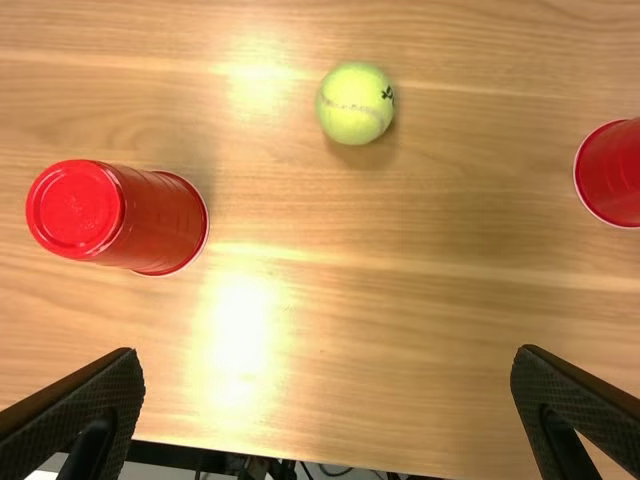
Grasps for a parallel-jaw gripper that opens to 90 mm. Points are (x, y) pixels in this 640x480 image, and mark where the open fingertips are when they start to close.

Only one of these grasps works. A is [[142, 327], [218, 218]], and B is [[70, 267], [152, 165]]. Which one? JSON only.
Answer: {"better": "B", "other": "misses"}

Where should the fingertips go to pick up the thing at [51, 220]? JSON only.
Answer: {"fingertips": [[102, 278], [130, 152]]}

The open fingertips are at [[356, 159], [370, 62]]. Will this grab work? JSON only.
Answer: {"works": true}

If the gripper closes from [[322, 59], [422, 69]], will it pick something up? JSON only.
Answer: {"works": false, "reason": "slips"}

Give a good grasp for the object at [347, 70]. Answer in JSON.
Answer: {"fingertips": [[303, 103], [405, 116]]}

